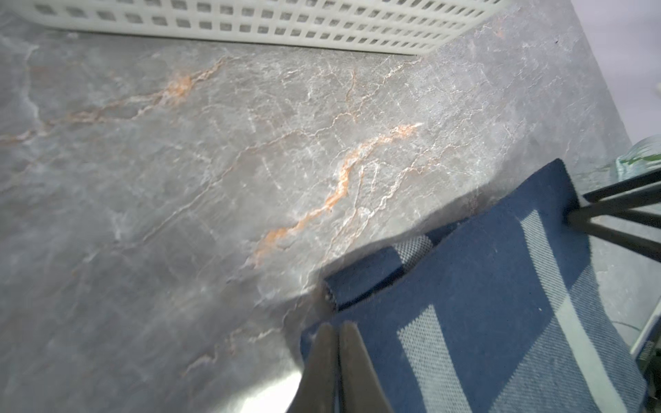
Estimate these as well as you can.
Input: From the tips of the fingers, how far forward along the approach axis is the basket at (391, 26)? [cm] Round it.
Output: Approximately 14 cm.
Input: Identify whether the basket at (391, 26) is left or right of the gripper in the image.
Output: Right.
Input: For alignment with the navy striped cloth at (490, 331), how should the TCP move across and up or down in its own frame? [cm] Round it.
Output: Right: 11 cm / down: 6 cm.
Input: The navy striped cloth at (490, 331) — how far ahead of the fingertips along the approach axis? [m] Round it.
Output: Approximately 0.04 m.
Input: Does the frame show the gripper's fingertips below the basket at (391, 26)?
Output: Yes.
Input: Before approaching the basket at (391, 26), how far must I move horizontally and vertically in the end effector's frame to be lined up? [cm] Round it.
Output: Right: 4 cm / up: 12 cm.
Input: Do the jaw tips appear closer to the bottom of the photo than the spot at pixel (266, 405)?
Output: No.
